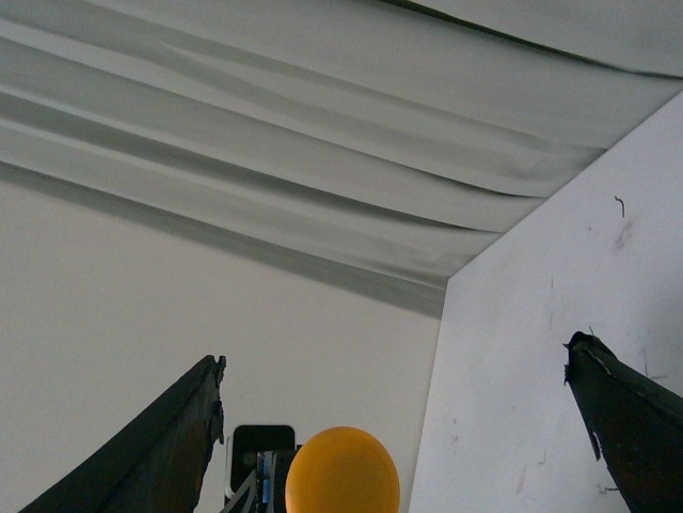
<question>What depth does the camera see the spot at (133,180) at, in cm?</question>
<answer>About 76.9 cm.</answer>
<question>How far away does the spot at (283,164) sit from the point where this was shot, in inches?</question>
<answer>About 24.4 in.</answer>
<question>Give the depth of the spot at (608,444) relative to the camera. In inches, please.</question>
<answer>About 3.4 in.</answer>
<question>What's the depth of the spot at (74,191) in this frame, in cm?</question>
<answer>About 87.4 cm.</answer>
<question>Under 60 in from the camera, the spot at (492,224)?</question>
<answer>Yep.</answer>
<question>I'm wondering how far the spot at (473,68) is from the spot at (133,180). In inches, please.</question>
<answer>About 24.5 in.</answer>
